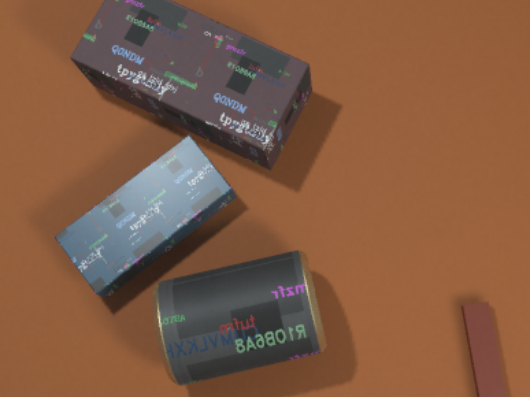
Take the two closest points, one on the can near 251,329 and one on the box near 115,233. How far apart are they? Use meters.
0.023m

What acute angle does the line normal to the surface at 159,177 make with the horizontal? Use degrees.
90°

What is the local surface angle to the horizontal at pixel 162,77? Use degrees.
0°

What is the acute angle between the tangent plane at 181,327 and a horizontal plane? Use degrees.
3°

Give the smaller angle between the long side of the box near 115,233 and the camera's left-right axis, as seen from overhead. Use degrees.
38°

